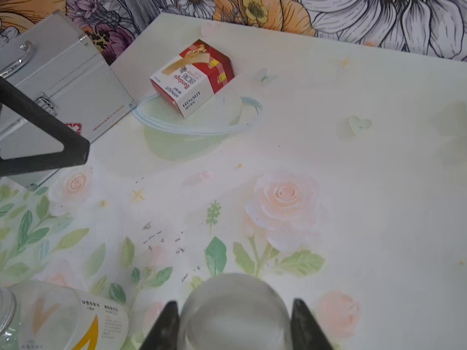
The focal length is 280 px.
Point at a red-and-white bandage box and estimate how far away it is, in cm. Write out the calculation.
Location: (195, 74)
Edge pixels: (165, 99), (221, 53)
Size in pixels = sqrt((221 - 165)^2 + (99 - 53)^2) = 72 px
Actual size: about 13.7 cm
Distance from the camera = focal length * actual size / size in pixels = 280 * 13.7 / 72 = 53.3 cm
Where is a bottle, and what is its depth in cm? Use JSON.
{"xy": [37, 323], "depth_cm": 24.9}
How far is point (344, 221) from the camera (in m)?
0.370
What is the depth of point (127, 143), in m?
0.538
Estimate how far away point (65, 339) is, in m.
0.268
